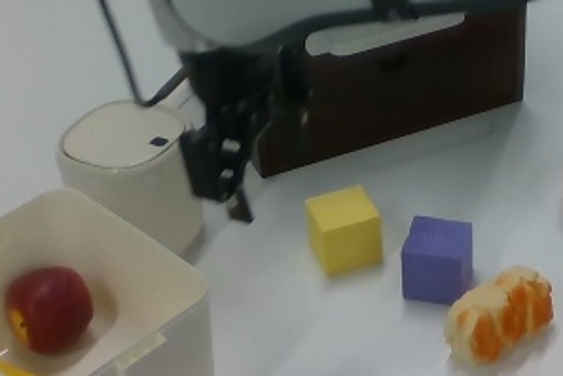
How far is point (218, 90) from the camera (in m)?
0.862
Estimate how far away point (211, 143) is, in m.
0.865
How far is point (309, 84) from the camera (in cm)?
96.5
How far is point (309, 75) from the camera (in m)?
0.963
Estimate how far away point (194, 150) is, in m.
0.872
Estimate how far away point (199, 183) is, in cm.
89.7
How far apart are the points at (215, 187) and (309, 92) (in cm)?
13.5
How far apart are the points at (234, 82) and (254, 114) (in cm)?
4.6
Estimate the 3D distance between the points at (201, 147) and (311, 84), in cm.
14.2
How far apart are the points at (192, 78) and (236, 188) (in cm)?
9.7
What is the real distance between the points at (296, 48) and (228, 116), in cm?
9.4
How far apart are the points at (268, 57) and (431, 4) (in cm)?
23.4
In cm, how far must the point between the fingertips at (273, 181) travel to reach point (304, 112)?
6.3
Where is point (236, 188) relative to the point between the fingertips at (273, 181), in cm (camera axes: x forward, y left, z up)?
-6.4, 2.8, -0.2
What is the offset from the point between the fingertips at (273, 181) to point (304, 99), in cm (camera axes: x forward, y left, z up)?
-0.5, -2.5, 6.8
